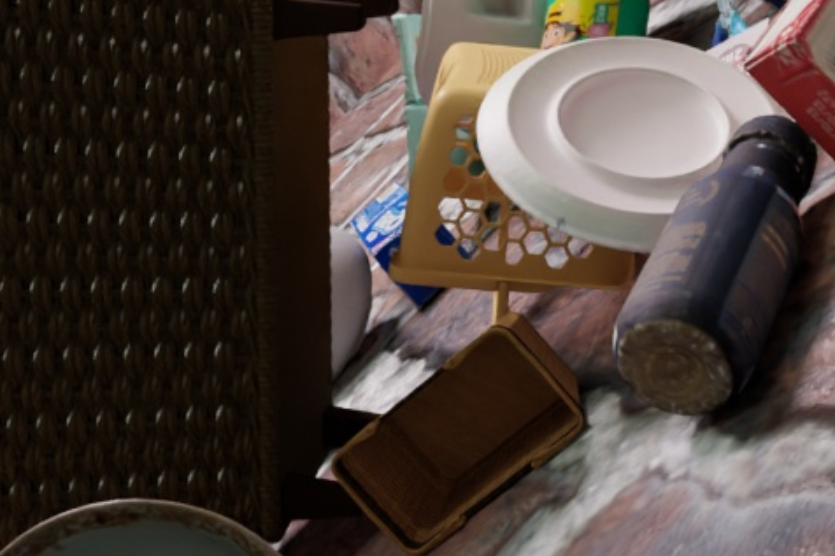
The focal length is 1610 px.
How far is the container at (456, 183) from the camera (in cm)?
88.7
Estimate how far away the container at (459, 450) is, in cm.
75.4
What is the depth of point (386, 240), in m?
1.236
